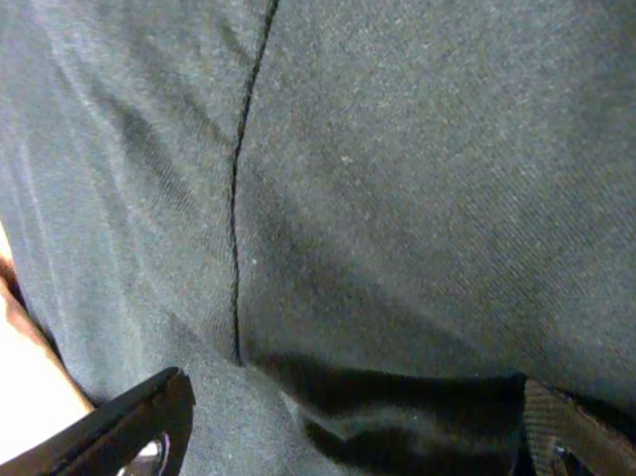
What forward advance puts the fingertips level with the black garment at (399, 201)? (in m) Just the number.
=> 0.012
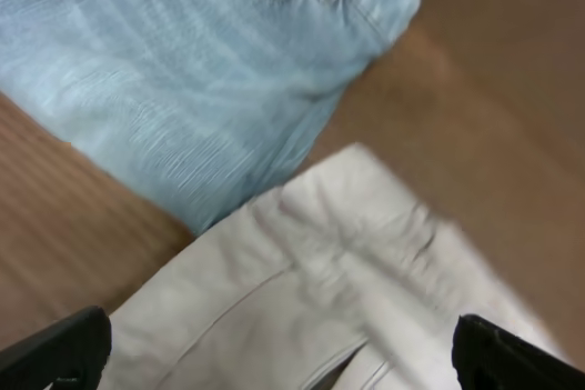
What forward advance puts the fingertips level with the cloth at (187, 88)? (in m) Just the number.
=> 0.150
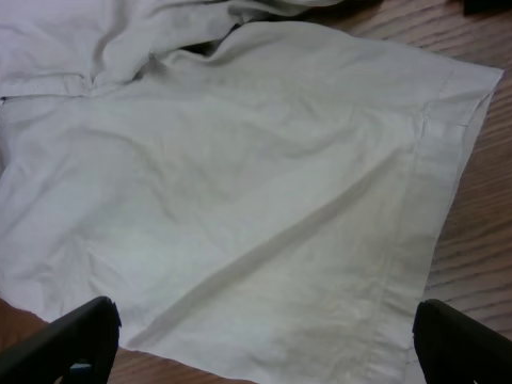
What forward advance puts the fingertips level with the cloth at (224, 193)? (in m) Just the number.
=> 0.195
